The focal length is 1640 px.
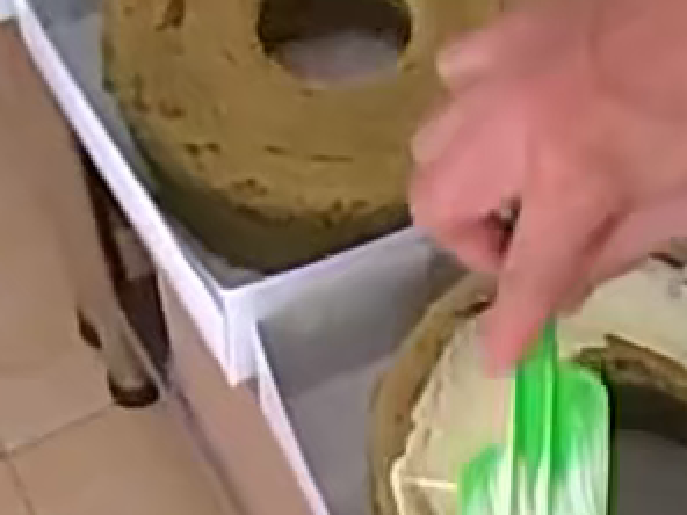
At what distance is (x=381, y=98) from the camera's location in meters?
0.661

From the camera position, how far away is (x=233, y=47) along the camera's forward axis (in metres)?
0.671

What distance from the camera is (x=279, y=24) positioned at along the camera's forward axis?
73.6 centimetres

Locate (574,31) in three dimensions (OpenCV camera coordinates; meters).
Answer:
(0.066, -0.065, 0.474)

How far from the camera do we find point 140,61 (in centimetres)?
66.9

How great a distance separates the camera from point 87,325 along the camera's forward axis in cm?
155.9

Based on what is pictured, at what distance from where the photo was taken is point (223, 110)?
653 mm

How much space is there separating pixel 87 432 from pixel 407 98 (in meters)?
0.957

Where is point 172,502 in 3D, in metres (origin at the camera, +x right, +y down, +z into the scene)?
(-0.158, 0.227, 1.514)

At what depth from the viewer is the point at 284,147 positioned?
0.644m

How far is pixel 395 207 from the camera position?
63.4cm

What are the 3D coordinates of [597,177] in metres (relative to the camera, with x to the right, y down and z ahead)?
(0.070, -0.022, 0.451)

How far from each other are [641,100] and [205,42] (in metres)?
0.263

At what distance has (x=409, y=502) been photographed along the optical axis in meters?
0.563
